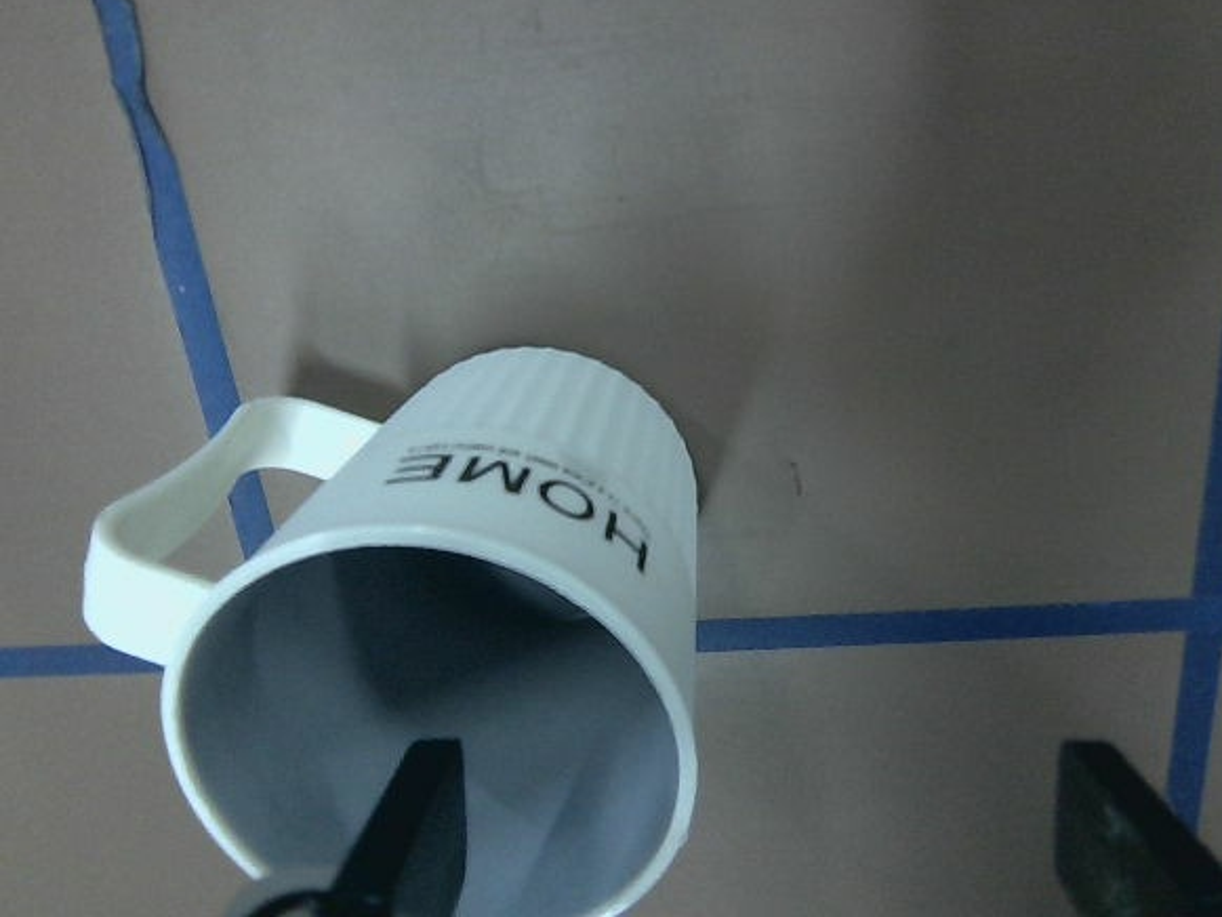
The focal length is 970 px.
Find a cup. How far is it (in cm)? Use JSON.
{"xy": [484, 579], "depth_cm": 24.0}
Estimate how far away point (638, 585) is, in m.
0.15
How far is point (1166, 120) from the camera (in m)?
0.20
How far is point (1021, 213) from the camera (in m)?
0.21
